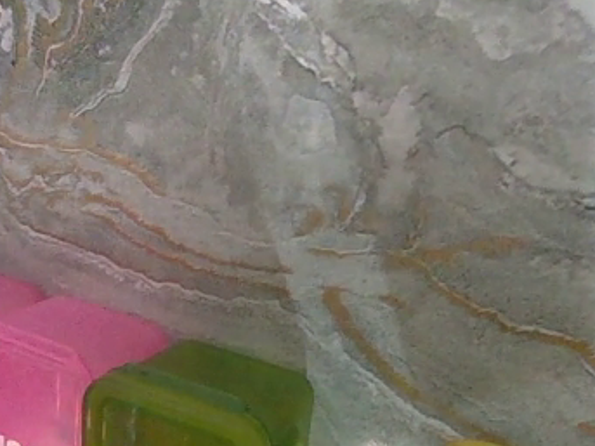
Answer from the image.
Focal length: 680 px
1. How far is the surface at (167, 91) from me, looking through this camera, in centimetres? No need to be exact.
11cm.
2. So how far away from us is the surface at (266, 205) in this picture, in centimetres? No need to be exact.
11cm.
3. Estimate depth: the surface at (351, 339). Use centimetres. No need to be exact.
10cm.
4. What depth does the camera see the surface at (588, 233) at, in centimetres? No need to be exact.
9cm.
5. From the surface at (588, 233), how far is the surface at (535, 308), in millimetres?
12mm.
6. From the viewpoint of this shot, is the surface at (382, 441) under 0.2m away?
Yep.
